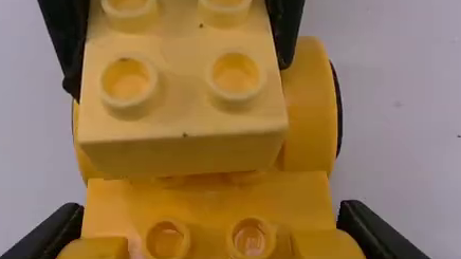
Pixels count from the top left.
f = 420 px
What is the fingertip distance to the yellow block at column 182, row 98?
My estimate: 1.7 inches.
